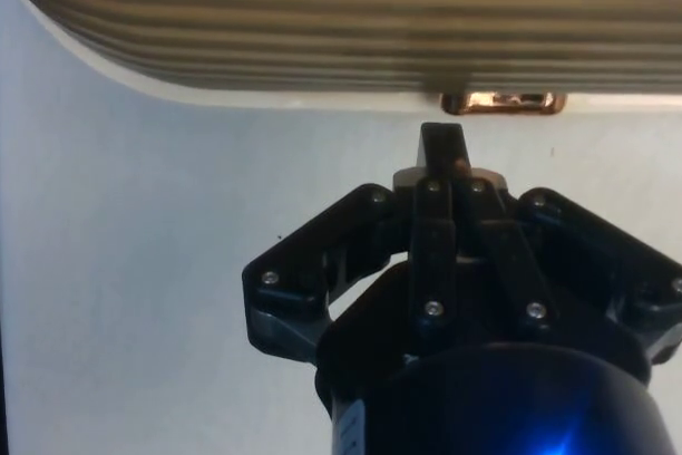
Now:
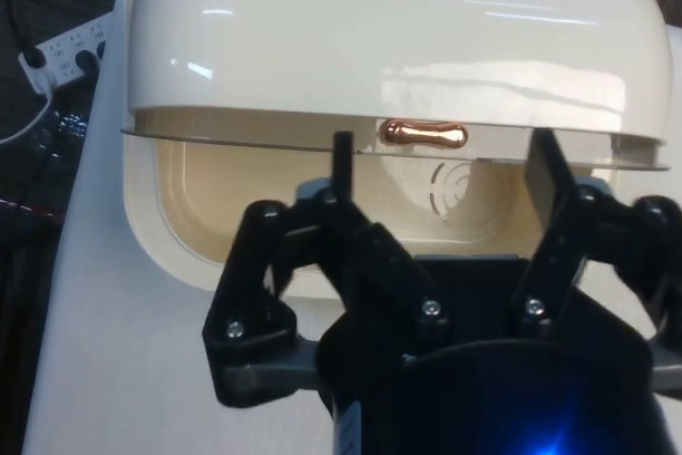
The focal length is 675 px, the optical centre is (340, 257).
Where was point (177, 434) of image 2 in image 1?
[194, 290]
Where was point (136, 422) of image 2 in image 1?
[136, 274]
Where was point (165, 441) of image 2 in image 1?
[179, 298]
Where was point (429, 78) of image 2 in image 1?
out of view
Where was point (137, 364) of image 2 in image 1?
[123, 197]
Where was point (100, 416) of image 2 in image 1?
[87, 268]
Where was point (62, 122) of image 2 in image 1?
out of view
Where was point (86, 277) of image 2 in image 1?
[24, 69]
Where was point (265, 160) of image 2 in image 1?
out of view
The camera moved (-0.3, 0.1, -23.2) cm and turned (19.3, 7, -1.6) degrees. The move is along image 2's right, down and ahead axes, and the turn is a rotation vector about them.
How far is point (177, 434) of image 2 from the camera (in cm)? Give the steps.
Same point in image 1: (194, 290)
Lens distortion: small
With the camera's turn undone = (194, 290) rotated by (-19.3, -7, 1.6) degrees = (84, 531)
Shift in y = 531 − 434 = 97 px
Pixels from centre = 531 − 257 = 274 px
Depth = (focal length × move down − pixels from centre × move ahead) / shift = (675 × 0.1 − 274 × (-23.2)) / 97 = (67.5 − (-6356.8)) / 97 = 6424.3 / 97 = 66.2 cm
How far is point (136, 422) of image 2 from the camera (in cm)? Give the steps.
Same point in image 1: (136, 274)
Lens distortion: small
With the camera's turn undone = (136, 274) rotated by (-19.3, -7, 1.6) degrees = (19, 512)
Shift in x = 19 − 136 = -117 px
Pixels from centre = 19 − 340 = -321 px
Depth = (focal length × move right − pixels from centre × move ahead) / shift = (675 × (-0.3) − (-321) × (-23.2)) / (-117) = (-202.5 − 7447.2) / (-117) = -7649.7 / (-117) = 65.4 cm
